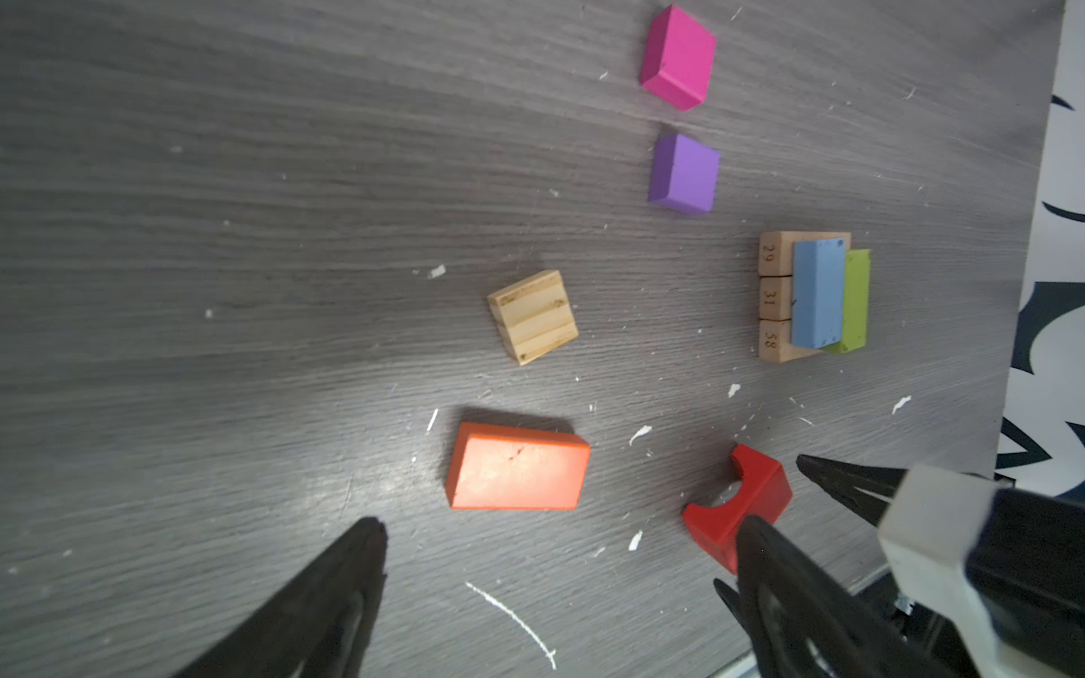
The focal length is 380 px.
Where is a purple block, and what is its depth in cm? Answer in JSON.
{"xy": [684, 173], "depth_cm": 18.5}
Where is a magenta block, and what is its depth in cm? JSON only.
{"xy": [678, 55], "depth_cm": 17.6}
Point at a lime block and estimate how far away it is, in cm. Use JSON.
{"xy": [856, 300], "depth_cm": 24.1}
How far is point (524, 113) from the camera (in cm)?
16.1
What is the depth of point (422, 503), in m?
0.161
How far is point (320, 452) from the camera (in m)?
0.141
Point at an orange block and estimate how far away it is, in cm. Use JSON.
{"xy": [516, 469], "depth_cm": 16.2}
